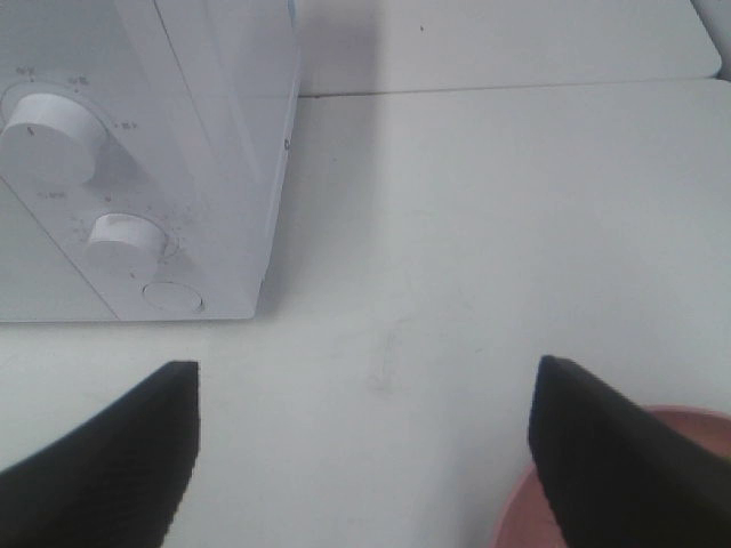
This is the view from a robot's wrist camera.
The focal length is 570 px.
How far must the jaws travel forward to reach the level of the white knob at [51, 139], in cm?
13.4 centimeters
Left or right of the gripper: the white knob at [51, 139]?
left
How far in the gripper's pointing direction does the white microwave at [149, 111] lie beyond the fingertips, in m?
0.147 meters
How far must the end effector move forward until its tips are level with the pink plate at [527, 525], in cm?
12.2 centimeters
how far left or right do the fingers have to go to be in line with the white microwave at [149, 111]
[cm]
8.8 centimeters left
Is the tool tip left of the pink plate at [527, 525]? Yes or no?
yes
